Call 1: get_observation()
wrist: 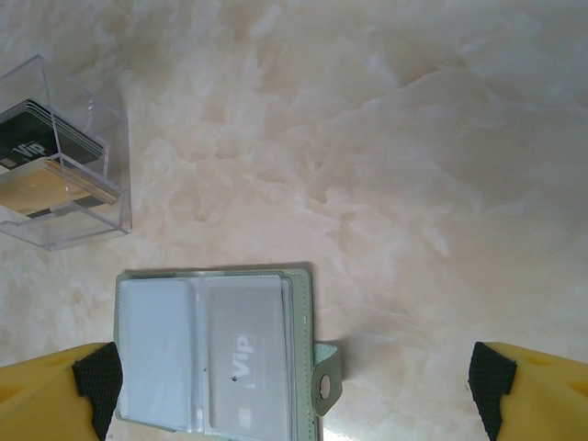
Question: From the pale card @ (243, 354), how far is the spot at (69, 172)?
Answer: 0.169 m

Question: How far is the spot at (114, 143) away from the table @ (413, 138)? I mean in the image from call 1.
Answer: 0.233 m

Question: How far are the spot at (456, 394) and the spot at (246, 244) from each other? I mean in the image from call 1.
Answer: 0.137 m

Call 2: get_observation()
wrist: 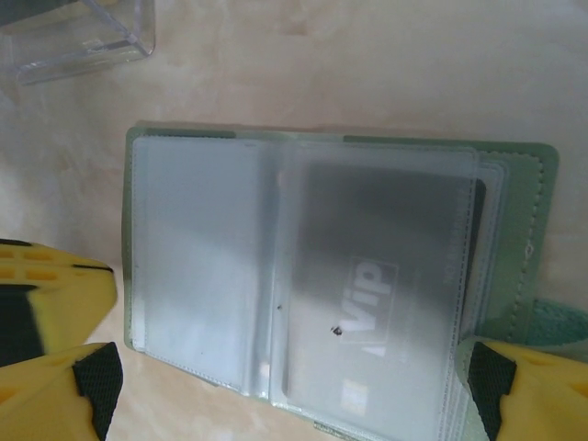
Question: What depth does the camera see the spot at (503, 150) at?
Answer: 0.099 m

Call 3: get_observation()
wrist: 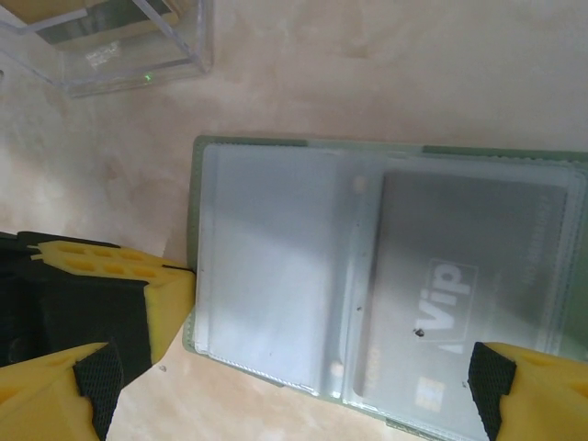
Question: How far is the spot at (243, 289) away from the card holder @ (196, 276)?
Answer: 0.029 m

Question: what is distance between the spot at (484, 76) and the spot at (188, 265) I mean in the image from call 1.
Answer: 0.204 m

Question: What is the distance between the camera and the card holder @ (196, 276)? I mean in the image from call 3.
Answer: 0.171 m

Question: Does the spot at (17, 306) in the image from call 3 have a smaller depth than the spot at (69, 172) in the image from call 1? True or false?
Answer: True

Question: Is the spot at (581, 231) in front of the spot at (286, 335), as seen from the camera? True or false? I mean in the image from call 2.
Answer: True

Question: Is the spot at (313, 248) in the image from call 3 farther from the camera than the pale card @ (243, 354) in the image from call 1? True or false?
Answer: False

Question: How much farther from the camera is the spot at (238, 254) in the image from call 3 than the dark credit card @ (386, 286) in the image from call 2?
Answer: 0.045 m

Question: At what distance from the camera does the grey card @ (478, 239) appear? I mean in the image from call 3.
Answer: 0.117 m

